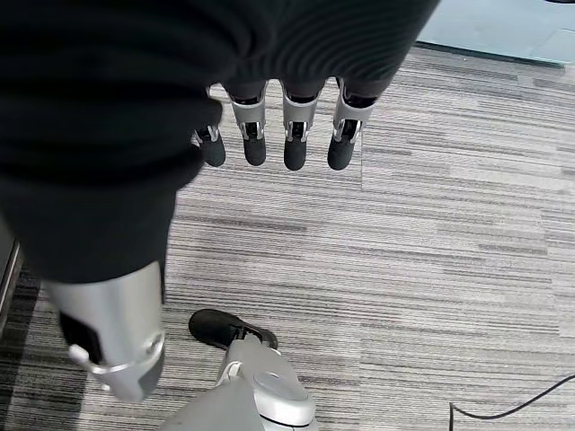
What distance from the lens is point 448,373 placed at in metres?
0.59

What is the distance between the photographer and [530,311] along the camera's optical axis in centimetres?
62.8

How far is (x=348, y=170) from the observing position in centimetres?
68.6

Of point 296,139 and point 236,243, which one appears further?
point 236,243

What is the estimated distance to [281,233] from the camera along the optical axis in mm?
635

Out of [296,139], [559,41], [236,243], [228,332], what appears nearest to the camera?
[296,139]

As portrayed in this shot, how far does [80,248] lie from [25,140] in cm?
2.3

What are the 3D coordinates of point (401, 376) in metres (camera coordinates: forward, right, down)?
(0.580, 0.257, 0.302)

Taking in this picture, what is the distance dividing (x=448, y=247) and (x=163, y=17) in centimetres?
74.2

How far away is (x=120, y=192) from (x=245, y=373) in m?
0.32

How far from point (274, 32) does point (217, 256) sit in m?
0.56

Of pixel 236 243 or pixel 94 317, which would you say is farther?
pixel 236 243

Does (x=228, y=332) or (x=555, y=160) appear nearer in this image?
(x=228, y=332)

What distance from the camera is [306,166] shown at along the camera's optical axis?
2.231 feet

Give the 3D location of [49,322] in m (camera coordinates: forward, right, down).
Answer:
(0.555, -0.443, 0.185)

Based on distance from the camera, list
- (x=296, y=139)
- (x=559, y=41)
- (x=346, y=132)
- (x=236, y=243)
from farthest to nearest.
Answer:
1. (x=559, y=41)
2. (x=236, y=243)
3. (x=296, y=139)
4. (x=346, y=132)

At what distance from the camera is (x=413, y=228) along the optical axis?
0.66 m

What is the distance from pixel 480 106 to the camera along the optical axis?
2.470ft

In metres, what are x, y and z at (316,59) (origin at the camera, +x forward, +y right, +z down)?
(0.080, 0.012, -0.048)

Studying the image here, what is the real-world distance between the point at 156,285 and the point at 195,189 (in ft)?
1.95

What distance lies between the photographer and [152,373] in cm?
9.5

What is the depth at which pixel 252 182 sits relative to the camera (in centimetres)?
66.0

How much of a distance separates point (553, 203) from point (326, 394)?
0.72 meters
